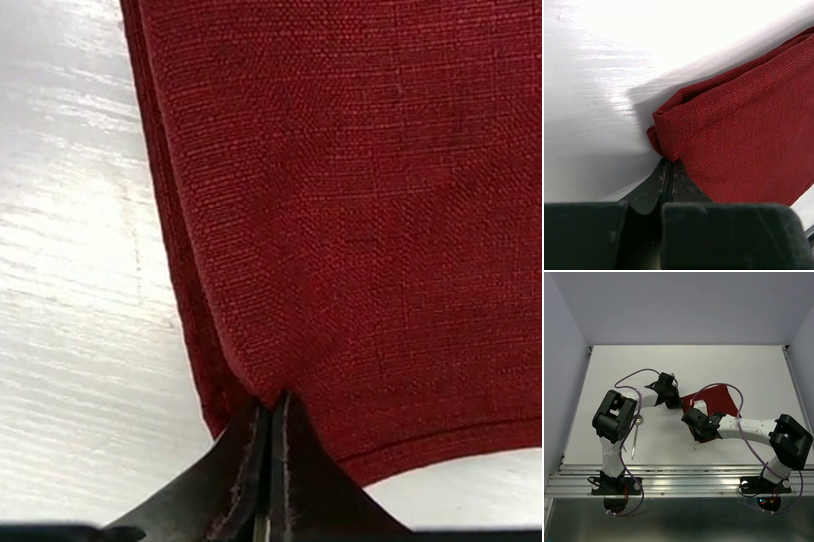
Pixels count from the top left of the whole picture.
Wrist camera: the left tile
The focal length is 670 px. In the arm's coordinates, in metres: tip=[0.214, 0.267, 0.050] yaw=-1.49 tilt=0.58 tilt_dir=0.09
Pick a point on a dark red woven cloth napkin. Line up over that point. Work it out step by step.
Dark red woven cloth napkin: pixel (480, 171)
Where the gripper would land: (278, 384)
Gap right in the image ≈ 0.048 m
Gap up in the image ≈ 0.051 m
Image right, in the arm's axes = (cos(yaw), sin(yaw)) = (cos(-1.49), sin(-1.49)) = (0.081, -0.997)
Image up, in the arm's axes = (-sin(yaw), cos(yaw)) = (0.997, 0.081)
Move = gap right · image right + gap up · image up = 0.048 · (0.081, -0.997) + 0.051 · (0.997, 0.081) = (0.055, -0.044) m
New position = tip + move = (0.214, 0.267) + (0.055, -0.044) = (0.269, 0.223) m
Length of the move = √(0.055² + (-0.044)²) = 0.070 m
Lined up before the move (within 0.02 m)? 0.070 ≥ 0.02, so no
